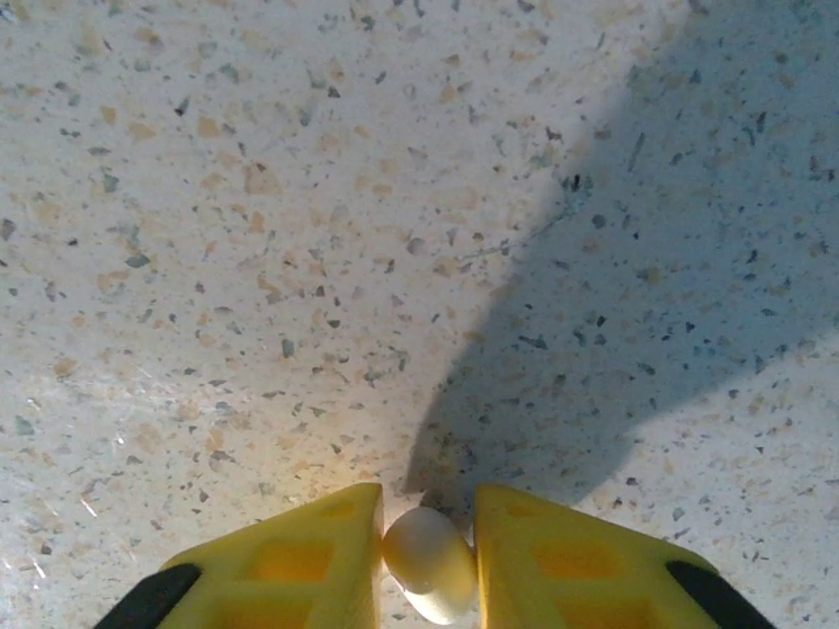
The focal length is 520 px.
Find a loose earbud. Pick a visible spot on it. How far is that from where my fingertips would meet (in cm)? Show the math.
Where the fingertips would meet: pixel (429, 510), depth ≈ 9.3 cm
Loose earbud: pixel (429, 566), depth ≈ 8.8 cm
Ahead = object depth - fingertip depth = 8.8 - 9.3 = -0.5 cm
Right of the fingertips ≈ 0.0 cm
Down from the fingertips ≈ 0.8 cm
Straight-line distance = √(ahead² + right² + down²) = √((-0.5)² + 0.0² + 0.8²) = 0.9 cm
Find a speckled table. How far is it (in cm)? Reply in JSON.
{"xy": [262, 262], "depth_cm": 8.0}
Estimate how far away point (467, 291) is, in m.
0.085
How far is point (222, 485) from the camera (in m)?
0.092
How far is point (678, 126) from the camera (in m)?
0.079
